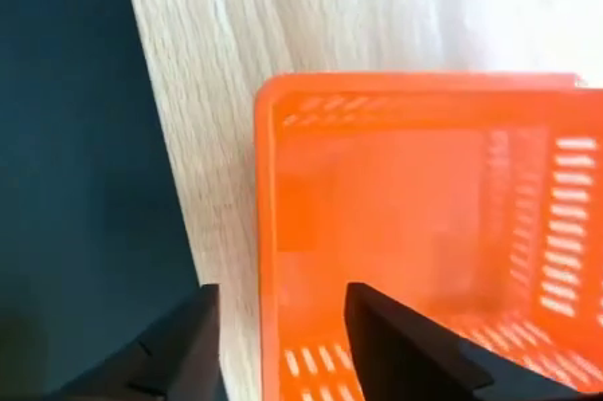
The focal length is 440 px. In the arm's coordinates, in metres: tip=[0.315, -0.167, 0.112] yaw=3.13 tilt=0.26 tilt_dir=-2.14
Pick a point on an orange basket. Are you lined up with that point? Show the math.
Orange basket: pixel (443, 250)
Spot straight below the gripper: (254, 253)
Gap right in the picture ≈ 0.091 m
Gap up in the picture ≈ -0.001 m
Picture right, in the arm's axes = (cos(yaw), sin(yaw)) = (cos(3.13), sin(3.13)) = (-1.000, 0.012)
Picture up, in the arm's axes = (-sin(yaw), cos(yaw)) = (-0.012, -1.000)
Move = gap right × picture right + gap up × picture up = 0.091 × (-1.000, 0.012) + (-0.001) × (-0.012, -1.000) = (-0.091, 0.002) m
Goal = tip + move = (0.315, -0.167) + (-0.091, 0.002) = (0.224, -0.165) m
Length of the move = √((-0.091)² + 0.002²) = 0.091 m
Lined up (within 0.02 m)? 0.091 ≥ 0.02, so no
